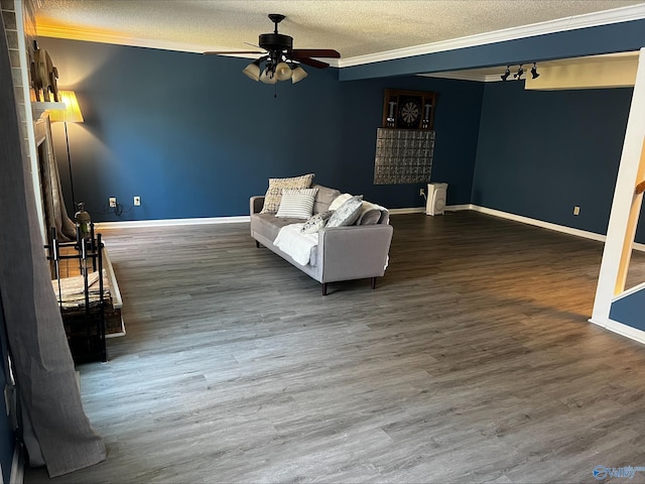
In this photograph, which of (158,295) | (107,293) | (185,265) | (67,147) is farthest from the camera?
(67,147)

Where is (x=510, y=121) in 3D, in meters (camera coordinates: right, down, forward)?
(3.27, -2.09, 8.08)

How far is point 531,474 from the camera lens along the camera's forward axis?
210 centimetres

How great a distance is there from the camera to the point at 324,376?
2.86 meters

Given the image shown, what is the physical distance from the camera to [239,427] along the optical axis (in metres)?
2.35

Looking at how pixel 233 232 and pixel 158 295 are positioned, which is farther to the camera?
pixel 233 232

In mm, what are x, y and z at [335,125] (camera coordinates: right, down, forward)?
(202, -1871, 7465)

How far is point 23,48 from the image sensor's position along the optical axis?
270 cm

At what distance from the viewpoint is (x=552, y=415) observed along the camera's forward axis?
2.54m

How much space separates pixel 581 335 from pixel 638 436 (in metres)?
1.27

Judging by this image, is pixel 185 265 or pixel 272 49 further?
pixel 185 265

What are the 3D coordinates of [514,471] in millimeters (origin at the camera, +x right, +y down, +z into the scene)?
(876, 1046, 2119)

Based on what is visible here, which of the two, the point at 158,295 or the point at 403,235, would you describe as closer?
the point at 158,295

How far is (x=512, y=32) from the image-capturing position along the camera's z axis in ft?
14.1

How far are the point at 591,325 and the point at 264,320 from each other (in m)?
2.64

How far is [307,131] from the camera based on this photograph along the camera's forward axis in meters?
7.28

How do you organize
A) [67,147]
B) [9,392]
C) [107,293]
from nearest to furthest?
1. [9,392]
2. [107,293]
3. [67,147]

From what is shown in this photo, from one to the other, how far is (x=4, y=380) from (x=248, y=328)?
1.76 meters

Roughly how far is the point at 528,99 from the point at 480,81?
1064 mm

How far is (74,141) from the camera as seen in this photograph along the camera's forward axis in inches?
232

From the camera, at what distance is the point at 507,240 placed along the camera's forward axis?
21.5 ft

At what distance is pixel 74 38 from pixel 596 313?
634cm

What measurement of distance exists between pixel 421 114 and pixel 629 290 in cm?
517
